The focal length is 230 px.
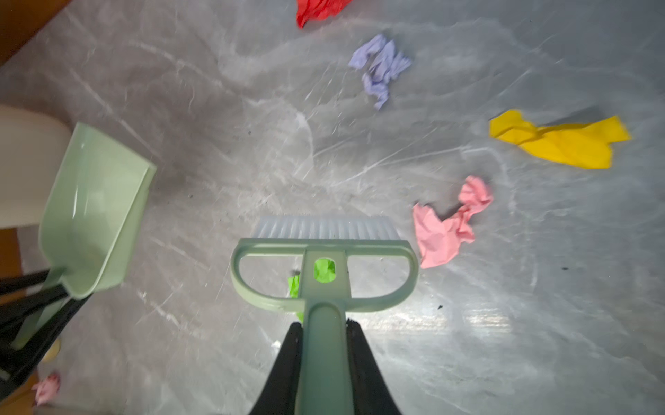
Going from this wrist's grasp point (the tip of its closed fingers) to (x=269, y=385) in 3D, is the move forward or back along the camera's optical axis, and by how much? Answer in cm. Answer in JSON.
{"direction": "back", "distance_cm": 3.5}

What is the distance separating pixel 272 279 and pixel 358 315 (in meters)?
0.112

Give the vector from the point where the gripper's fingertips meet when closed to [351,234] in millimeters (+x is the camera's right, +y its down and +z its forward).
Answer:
(16, -33, 34)

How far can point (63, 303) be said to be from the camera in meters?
0.199

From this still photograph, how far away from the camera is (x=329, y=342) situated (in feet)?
0.257

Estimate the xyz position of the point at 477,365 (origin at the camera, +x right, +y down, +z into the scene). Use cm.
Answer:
(14.4, 14.5, 21.8)

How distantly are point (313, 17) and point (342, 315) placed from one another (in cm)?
28.2

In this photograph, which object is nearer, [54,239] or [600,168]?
[600,168]

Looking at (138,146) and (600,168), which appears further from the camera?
(138,146)

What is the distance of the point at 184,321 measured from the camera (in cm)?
35.0

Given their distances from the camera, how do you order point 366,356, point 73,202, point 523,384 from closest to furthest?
point 366,356
point 523,384
point 73,202

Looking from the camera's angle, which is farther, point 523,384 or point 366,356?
point 523,384

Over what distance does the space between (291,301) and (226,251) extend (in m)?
0.250

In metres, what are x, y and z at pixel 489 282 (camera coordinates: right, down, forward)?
(0.151, 0.070, 0.213)

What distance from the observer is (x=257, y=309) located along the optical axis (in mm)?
302

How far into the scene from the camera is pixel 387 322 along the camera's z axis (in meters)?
0.246

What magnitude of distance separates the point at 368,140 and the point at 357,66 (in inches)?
2.96

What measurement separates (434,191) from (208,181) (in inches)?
11.26

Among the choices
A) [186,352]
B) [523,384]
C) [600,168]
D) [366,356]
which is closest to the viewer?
[366,356]

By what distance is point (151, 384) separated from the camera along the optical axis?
381 millimetres

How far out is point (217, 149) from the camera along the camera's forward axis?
316mm

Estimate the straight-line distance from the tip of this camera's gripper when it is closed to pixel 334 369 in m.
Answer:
0.027

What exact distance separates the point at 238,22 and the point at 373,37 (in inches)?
7.08

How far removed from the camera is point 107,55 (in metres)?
0.391

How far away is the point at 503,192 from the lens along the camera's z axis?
0.207 meters

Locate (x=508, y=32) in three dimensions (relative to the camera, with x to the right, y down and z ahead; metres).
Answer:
(0.159, -0.136, 0.201)

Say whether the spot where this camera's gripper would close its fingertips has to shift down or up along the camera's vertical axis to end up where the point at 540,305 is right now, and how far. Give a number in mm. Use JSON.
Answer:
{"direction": "down", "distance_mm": 34}
